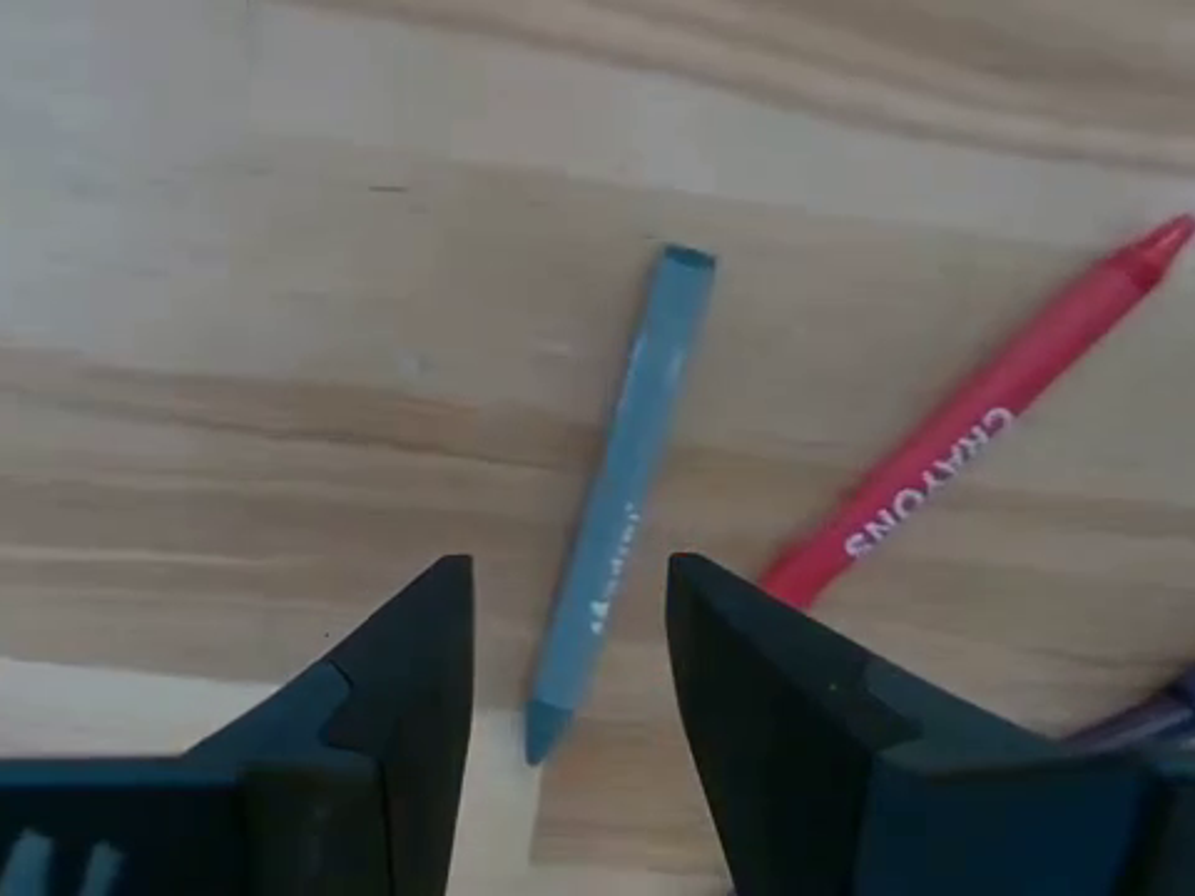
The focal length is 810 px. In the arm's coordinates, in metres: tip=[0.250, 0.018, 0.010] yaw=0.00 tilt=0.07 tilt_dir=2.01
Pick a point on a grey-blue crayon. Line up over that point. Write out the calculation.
Grey-blue crayon: pixel (618, 501)
Spot straight below the gripper: (571, 521)
Error right in the picture ≈ 0.008 m
Error up in the picture ≈ 0.003 m
Picture right, in the arm's axes = (cos(yaw), sin(yaw)) = (cos(0.00), sin(0.00)) = (1.000, 0.000)
Picture up, in the arm's axes = (-sin(yaw), cos(yaw)) = (0.000, 1.000)
Move = error right × picture right + error up × picture up = 0.008 × (1.000, 0.000) + 0.003 × (0.000, 1.000) = (0.008, 0.003) m
Target = tip + move = (0.250, 0.018) + (0.008, 0.003) = (0.258, 0.021) m
Length of the move = √(0.008² + 0.003²) = 0.009 m
Already lined up (within 0.02 m)? 0.009 < 0.02, so yes
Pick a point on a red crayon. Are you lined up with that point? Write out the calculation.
Red crayon: pixel (987, 424)
Spot straight below the gripper: (571, 521)
Error right in the picture ≈ 0.064 m
Error up in the picture ≈ 0.017 m
Picture right, in the arm's axes = (cos(yaw), sin(yaw)) = (cos(0.00), sin(0.00)) = (1.000, 0.000)
Picture up, in the arm's axes = (-sin(yaw), cos(yaw)) = (0.000, 1.000)
Move = error right × picture right + error up × picture up = 0.064 × (1.000, 0.000) + 0.017 × (0.000, 1.000) = (0.064, 0.017) m
Target = tip + move = (0.250, 0.018) + (0.064, 0.017) = (0.314, 0.035) m
Length of the move = √(0.064² + 0.017²) = 0.066 m
Lined up (within 0.02 m)? 0.066 ≥ 0.02, so no
